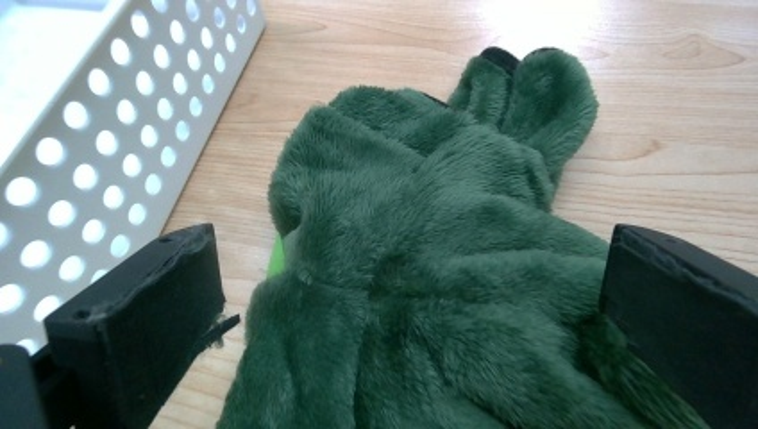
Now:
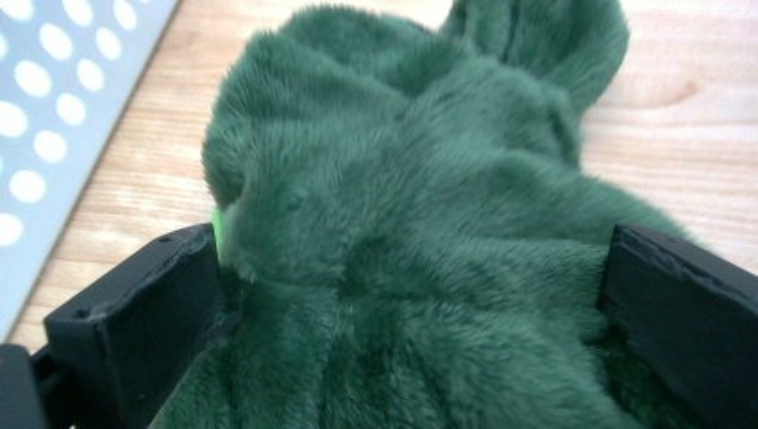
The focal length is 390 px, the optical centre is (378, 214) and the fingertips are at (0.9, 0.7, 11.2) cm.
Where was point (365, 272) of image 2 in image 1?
[387, 279]
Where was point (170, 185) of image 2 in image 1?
[235, 215]
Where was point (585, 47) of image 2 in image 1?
[562, 115]
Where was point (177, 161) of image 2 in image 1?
[241, 196]
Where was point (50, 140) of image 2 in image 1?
[153, 180]
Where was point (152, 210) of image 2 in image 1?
[221, 234]
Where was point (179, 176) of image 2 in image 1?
[242, 208]
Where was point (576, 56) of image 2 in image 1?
[555, 122]
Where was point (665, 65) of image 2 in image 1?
[635, 127]
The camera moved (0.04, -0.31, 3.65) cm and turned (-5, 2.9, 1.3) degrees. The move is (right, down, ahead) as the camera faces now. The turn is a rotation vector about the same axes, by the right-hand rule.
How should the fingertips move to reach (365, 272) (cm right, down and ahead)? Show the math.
Same point in image 1: (387, 279)
Lens distortion: small
Without the rotation = (387, 279) rotated by (5, -2.9, -1.3) degrees = (368, 244)
Disparity in y = 244 - 272 = -28 px
Pixels from centre = 244 - 214 = 30 px
Depth = (focal length × move down - pixels from centre × move ahead) / disparity = (390 × (-0.31) - 30 × 3.65) / (-28) = (-120.9 - 109.5) / (-28) = -230.4 / (-28) = 8.2 cm
Right of the camera = (x - centre x) × depth / focal length = (365 - 378) × 8.2 / 390 = -0.3 cm
Down from the camera = (y - centre y) × depth / focal length = (272 - 214) × 8.2 / 390 = 1.2 cm
Offset = (right, down, depth) - fingertips = (-0.3, 1.2, 8.2) - (0.9, 0.7, 11.2) = (-1.2, 0.5, -3.0) cm
Would closing now pinch that exact spot? maybe
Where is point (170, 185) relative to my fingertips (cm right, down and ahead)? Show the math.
Same point in image 1: (235, 215)
Lens distortion: small
Without the rotation = (235, 215) rotated by (5, -2.9, -1.3) degrees = (211, 184)
Disparity in x = 211 - 170 = 41 px
Pixels from centre = 211 - 378 = -167 px
Depth = (focal length × move right - pixels from centre × move ahead) / disparity = (390 × 0.04 - (-167) × 3.65) / 41 = (15.6 - (-609.55)) / 41 = 625.15 / 41 = 15.2 cm
Right of the camera = (x - centre x) × depth / focal length = (170 - 378) × 15.2 / 390 = -8.1 cm
Down from the camera = (y - centre y) × depth / focal length = (185 - 214) × 15.2 / 390 = -1.1 cm
Offset = (right, down, depth) - fingertips = (-8.1, -1.1, 15.2) - (0.9, 0.7, 11.2) = (-9.0, -1.8, 4.0) cm
Would closing now pinch that exact spot? no
